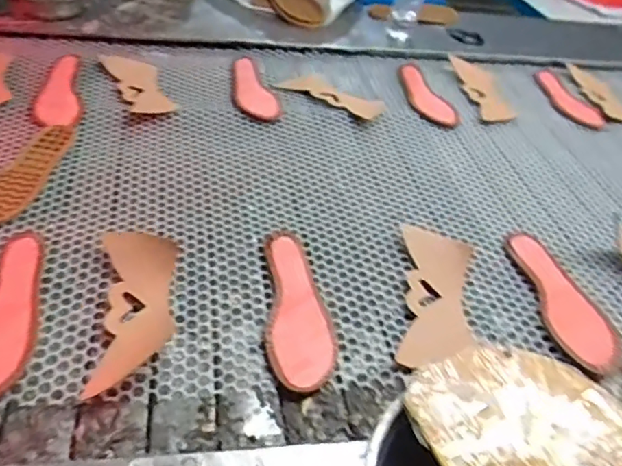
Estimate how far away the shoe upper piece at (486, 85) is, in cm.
109.0
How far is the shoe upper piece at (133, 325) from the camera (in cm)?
60.6
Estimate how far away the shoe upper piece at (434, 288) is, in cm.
67.0
